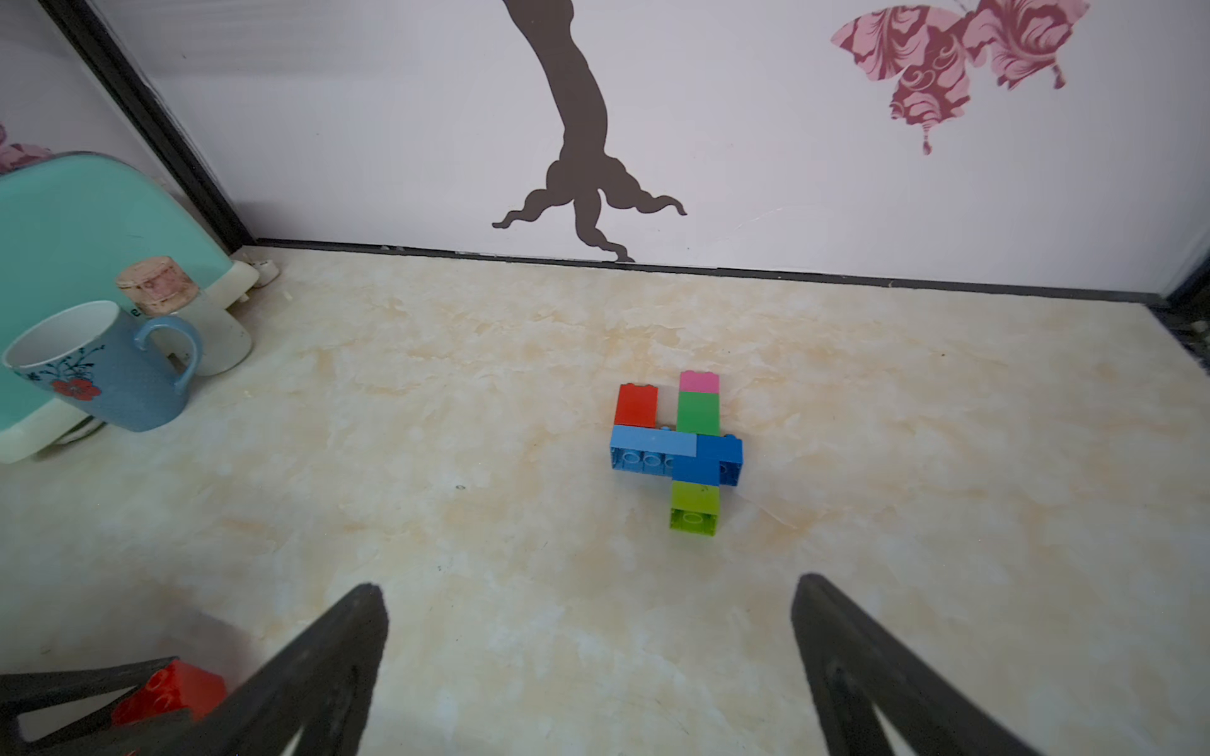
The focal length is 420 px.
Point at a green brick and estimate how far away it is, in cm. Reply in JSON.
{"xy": [699, 523], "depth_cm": 29.8}
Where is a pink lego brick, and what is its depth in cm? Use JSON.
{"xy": [695, 382], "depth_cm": 35.2}
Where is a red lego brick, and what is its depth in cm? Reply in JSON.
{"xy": [636, 397], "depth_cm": 34.8}
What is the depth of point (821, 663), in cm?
8.6
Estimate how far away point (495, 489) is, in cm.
34.2
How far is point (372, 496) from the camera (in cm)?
35.0
